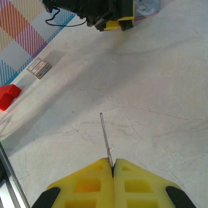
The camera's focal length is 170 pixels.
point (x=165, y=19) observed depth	15.8 inches
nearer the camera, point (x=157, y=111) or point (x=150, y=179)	Point (x=150, y=179)
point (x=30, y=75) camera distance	23.1 inches
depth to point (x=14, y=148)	16.1 inches
